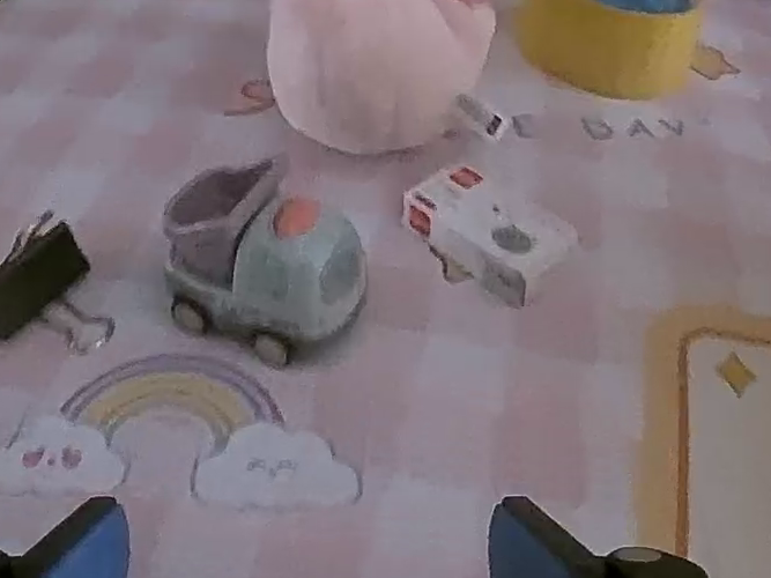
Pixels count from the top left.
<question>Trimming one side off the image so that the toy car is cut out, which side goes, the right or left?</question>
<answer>left</answer>
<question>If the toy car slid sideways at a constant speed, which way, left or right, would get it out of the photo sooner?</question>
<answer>left</answer>
